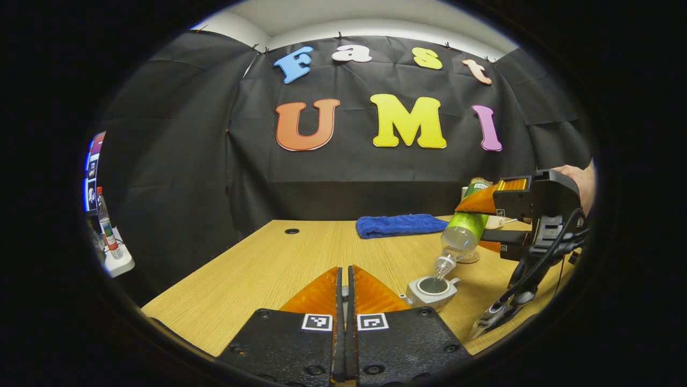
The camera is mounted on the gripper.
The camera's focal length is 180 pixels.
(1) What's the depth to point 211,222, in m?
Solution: 0.600m, roughly.
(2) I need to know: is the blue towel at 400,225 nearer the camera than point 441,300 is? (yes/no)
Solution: no
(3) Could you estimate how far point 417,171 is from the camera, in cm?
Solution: I'd say 64.2cm.
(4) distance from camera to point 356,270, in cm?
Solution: 14.0cm.
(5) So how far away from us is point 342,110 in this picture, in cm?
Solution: The depth is 65.7cm.
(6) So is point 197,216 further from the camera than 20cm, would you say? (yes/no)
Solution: yes
